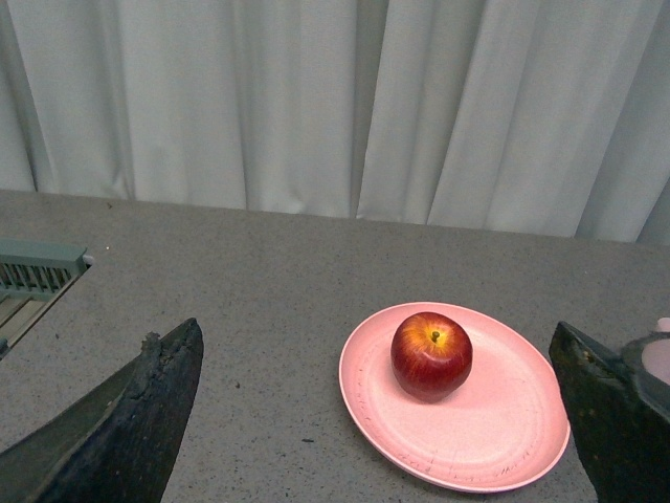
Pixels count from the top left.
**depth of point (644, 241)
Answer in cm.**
75.9 centimeters

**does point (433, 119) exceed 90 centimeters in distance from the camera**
no

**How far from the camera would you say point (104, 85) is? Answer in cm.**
68.5 centimeters

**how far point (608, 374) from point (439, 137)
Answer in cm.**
63.8 centimeters

